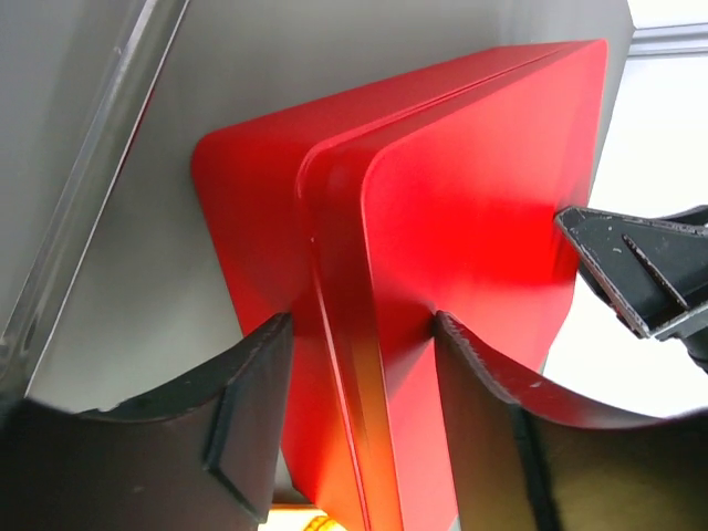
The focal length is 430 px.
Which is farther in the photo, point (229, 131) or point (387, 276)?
point (229, 131)

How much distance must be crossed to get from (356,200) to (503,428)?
0.06m

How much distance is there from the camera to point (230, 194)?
0.432 ft

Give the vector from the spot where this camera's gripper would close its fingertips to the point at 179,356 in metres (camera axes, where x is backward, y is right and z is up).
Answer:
(-0.011, -0.068, -0.015)

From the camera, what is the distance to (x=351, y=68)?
192mm

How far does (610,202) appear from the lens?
0.62 m

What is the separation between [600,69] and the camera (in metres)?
0.26

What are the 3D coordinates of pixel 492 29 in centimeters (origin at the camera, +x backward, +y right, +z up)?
(-27.9, 8.7, 15.4)

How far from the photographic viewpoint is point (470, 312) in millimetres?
174

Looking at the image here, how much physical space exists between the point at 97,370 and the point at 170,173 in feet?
0.22

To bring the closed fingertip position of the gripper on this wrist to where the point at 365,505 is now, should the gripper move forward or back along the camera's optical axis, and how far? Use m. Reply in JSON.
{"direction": "forward", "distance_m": 0.023}

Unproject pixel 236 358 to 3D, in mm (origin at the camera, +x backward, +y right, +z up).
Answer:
(-100, -29, -22)

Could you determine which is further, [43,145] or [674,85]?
[674,85]

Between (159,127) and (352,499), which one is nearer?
(159,127)

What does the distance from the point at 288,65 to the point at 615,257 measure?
19.9 cm

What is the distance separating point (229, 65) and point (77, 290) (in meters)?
0.09

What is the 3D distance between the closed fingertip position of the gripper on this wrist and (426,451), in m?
0.06

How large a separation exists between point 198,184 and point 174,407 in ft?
0.31

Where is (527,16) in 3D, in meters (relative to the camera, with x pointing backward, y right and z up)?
(-0.313, 0.122, 0.183)

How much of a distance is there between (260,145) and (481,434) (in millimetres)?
92

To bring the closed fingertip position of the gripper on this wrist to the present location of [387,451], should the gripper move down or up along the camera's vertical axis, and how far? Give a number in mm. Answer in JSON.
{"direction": "down", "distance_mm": 42}

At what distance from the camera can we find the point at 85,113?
119 mm

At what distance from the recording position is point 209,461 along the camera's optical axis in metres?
0.07

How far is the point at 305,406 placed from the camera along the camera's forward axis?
16.5cm

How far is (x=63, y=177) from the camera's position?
118 mm

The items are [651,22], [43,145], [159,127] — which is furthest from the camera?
[651,22]

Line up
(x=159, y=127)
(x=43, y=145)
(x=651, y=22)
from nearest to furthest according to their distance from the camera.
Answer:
(x=43, y=145) → (x=159, y=127) → (x=651, y=22)
